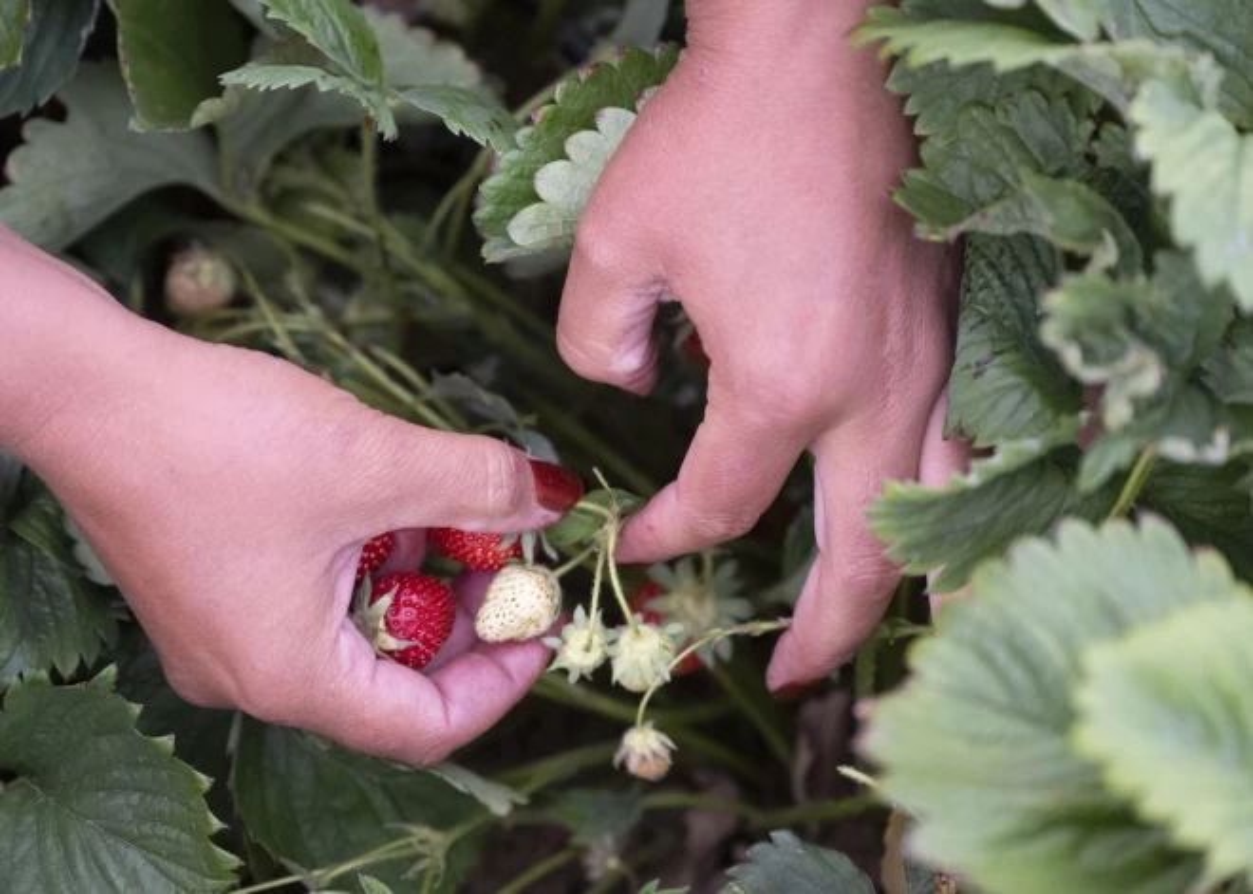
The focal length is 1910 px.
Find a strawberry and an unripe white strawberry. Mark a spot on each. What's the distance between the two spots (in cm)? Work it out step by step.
Strawberry: at (409, 617), depth ≈ 47.8 cm
Unripe white strawberry: at (519, 604), depth ≈ 47.1 cm
Difference across the image ≈ 2.8 cm
Depth difference = 47.8 - 47.1 = 0.7 cm
Total distance = sqrt(difference across the image^2 + depth difference^2) = sqrt(2.8^2 + 0.7^2) = 2.9 cm
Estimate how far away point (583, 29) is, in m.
0.656
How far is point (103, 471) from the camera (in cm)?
43.6
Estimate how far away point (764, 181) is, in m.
0.417
